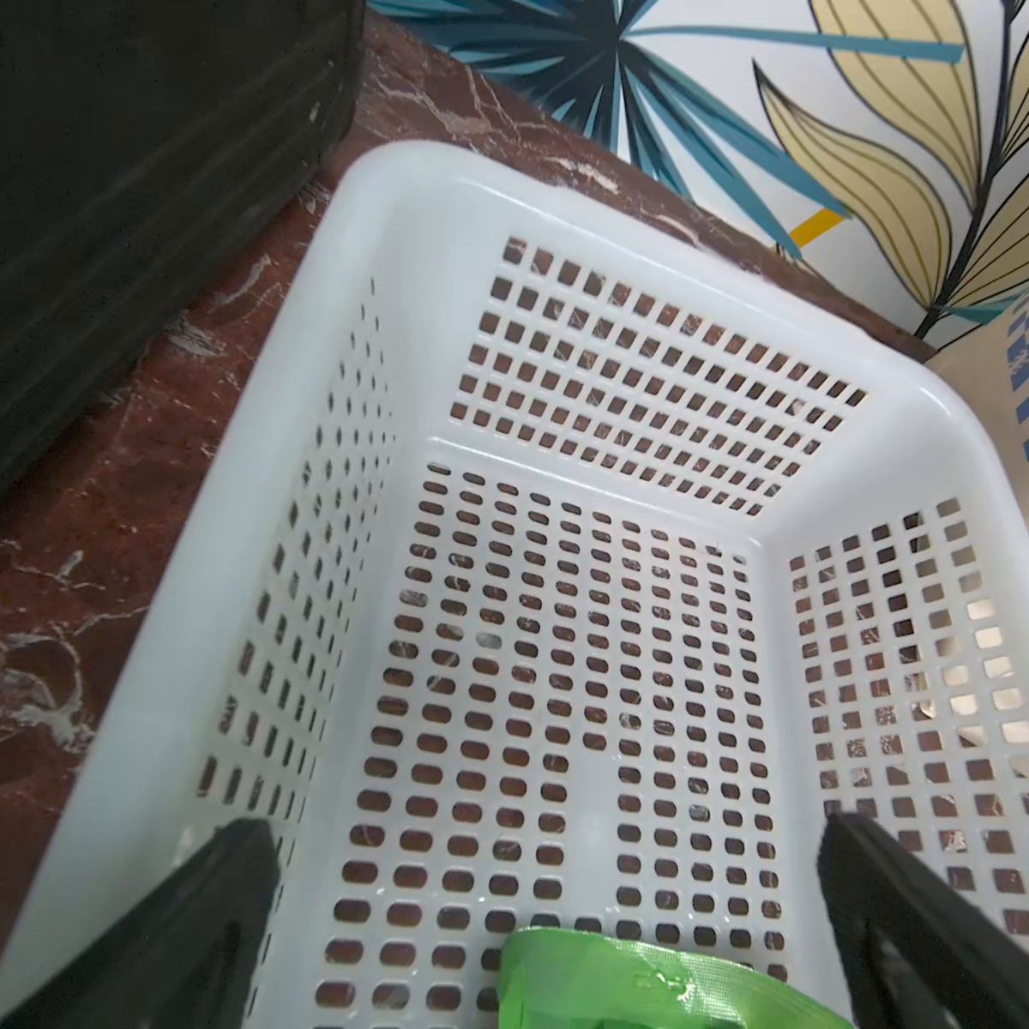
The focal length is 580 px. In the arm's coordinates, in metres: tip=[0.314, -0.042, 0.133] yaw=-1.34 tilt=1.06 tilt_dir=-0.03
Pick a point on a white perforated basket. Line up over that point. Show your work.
White perforated basket: pixel (602, 591)
Spot straight below the gripper: (396, 855)
Offset right in the picture: about 0.077 m
Offset up in the picture: about 0.096 m
Picture right, in the arm's axes = (cos(yaw), sin(yaw)) = (cos(-1.34), sin(-1.34)) = (0.229, -0.973)
Picture up, in the arm's axes = (-sin(yaw), cos(yaw)) = (0.973, 0.229)
Move = offset right * picture right + offset up * picture up = 0.077 * (0.229, -0.973) + 0.096 * (0.973, 0.229) = (0.111, -0.053) m
Target = tip + move = (0.314, -0.042) + (0.111, -0.053) = (0.425, -0.095) m
Length of the move = sqrt(0.111^2 + (-0.053)^2) = 0.123 m
Lined up before the move (within 0.02 m)? 0.123 >= 0.02, so no
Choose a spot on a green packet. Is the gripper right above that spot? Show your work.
Green packet: pixel (579, 980)
Spot straight below the gripper: (396, 855)
Offset right in the picture: about 0.059 m
Offset up in the picture: about -0.032 m
Picture right, in the arm's axes = (cos(yaw), sin(yaw)) = (cos(-1.34), sin(-1.34)) = (0.229, -0.973)
Picture up, in the arm's axes = (-sin(yaw), cos(yaw)) = (0.973, 0.229)
Move = offset right * picture right + offset up * picture up = 0.059 * (0.229, -0.973) + (-0.032) * (0.973, 0.229) = (-0.018, -0.065) m
Target = tip + move = (0.314, -0.042) + (-0.018, -0.065) = (0.296, -0.107) m
Length of the move = sqrt((-0.018)^2 + (-0.065)^2) = 0.067 m
Lined up (within 0.02 m)? 0.067 >= 0.02, so no
